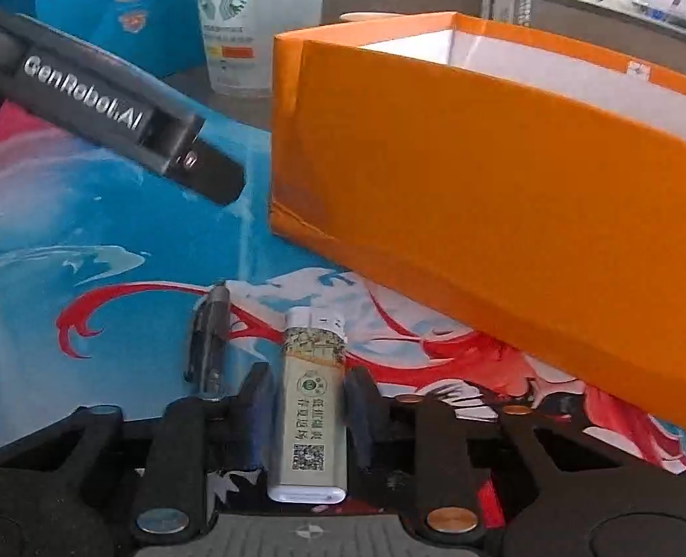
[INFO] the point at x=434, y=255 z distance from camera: 0.19 metres
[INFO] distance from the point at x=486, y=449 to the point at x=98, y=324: 0.17 metres
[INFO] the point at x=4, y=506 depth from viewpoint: 0.05 metres
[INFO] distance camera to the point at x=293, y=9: 0.41 metres
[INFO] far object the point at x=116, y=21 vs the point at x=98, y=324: The point at x=116, y=21
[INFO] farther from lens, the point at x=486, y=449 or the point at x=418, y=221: The point at x=418, y=221
